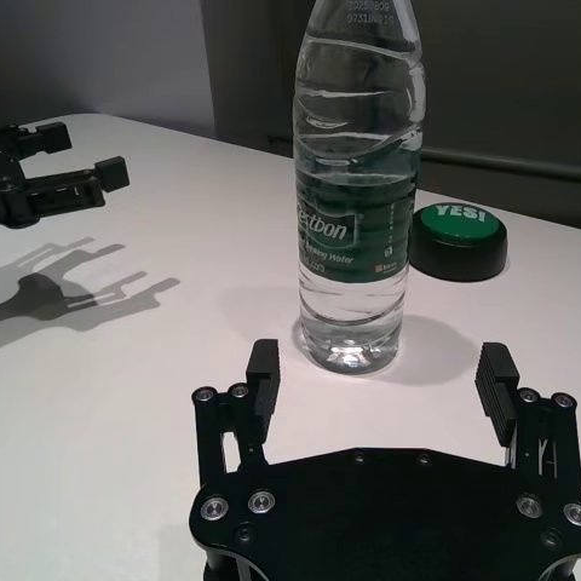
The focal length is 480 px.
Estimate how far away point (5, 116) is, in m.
0.852
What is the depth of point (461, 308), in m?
0.357
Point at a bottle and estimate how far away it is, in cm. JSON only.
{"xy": [360, 99], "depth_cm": 20.5}
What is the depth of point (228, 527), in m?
0.099
